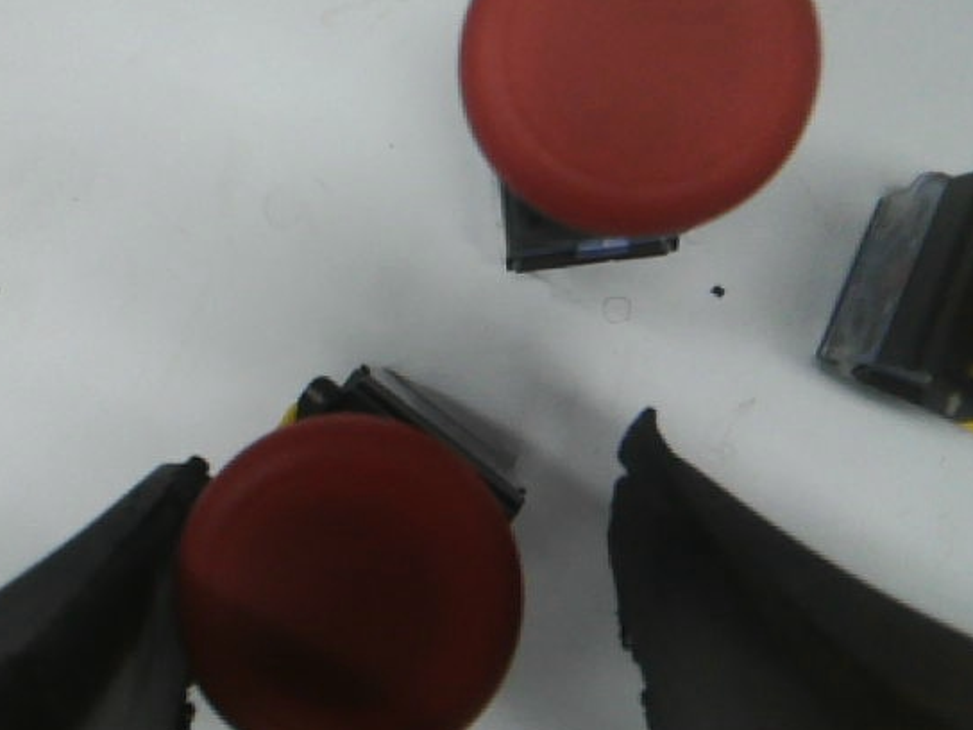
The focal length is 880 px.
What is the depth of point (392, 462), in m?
0.093
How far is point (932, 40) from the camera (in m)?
0.164
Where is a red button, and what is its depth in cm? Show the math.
Location: (643, 58)
Edges: (462, 80), (816, 80)
Apparent span = 816 - 462 = 354 px
True span ~ 3.7 cm
Distance = focal length * true span / apparent span = 880 * 3.7 / 354 = 9.2 cm
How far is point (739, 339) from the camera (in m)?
0.165
